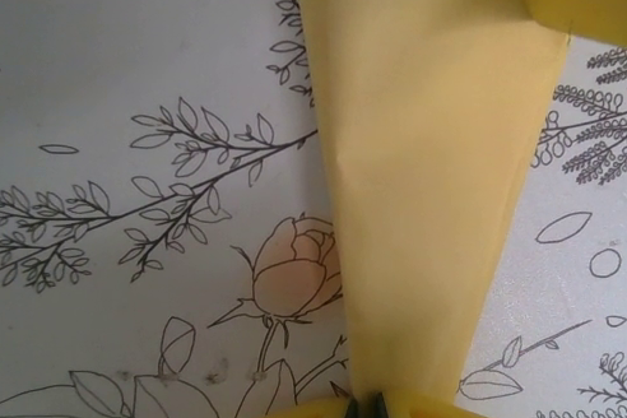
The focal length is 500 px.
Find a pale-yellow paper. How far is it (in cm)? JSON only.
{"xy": [435, 69], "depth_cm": 8.1}
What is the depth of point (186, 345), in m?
0.087
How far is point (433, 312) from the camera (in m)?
0.090
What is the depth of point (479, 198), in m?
0.088
